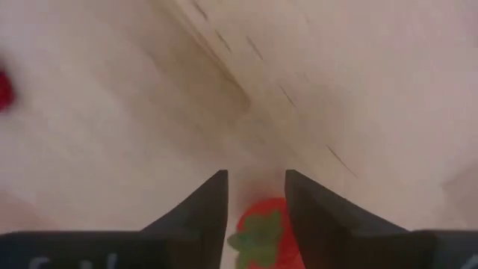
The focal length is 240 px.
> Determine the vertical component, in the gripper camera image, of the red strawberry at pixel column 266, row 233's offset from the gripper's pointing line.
1.2 in down
